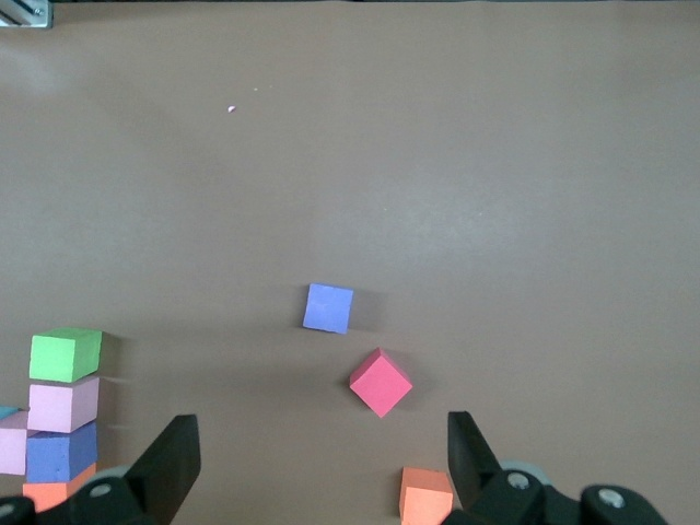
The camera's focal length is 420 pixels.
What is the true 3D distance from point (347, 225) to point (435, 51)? They're about 11.2 inches apart.
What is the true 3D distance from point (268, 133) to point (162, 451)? They're about 22.0 inches apart.
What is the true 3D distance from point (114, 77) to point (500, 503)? They're about 29.1 inches apart.
